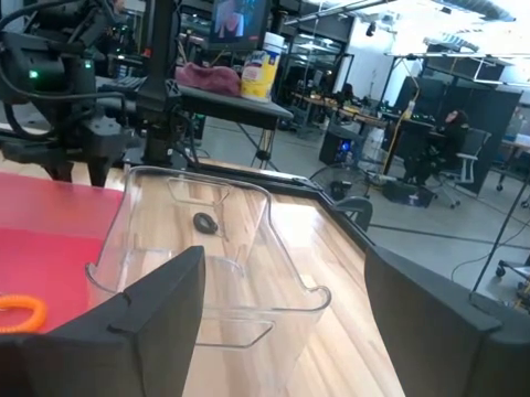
TCP to the orange keychain @ (6, 302), side/vertical/depth components? Answer in a sentence. Answer: It needs 0.225 metres to the left, 0.135 metres down and 0.159 metres forward.
How far must I push the gripper forward so the fingertips line up with the red tray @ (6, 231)? Tell me briefly. Answer: It's 0.280 metres.
What is the lateral distance, with direction, from the gripper tips to the red tray? Tell me briefly. Answer: For the red tray: 0.302 metres to the left.
